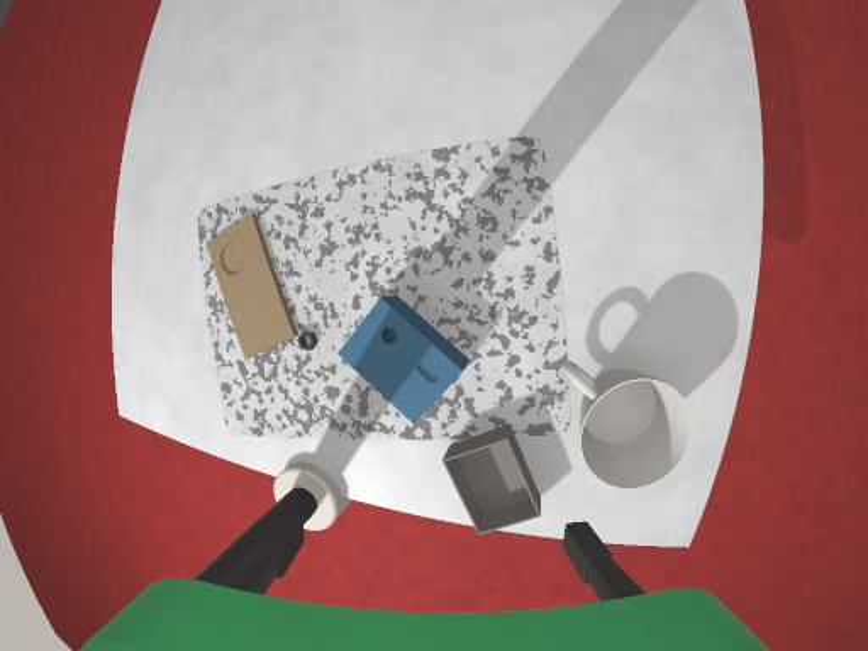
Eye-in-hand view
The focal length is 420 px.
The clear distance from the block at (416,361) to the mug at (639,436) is 8.7 centimetres.
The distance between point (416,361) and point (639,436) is 23.9 centimetres.
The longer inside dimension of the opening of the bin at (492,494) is 8.9 centimetres.
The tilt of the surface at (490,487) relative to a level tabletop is 0°.
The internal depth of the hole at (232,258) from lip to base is 0.3 centimetres.
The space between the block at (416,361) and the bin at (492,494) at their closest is 4.6 centimetres.
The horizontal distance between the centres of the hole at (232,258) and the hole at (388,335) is 22.7 centimetres.
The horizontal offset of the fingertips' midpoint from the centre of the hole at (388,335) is 10.4 centimetres.
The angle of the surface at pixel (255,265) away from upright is 89°.
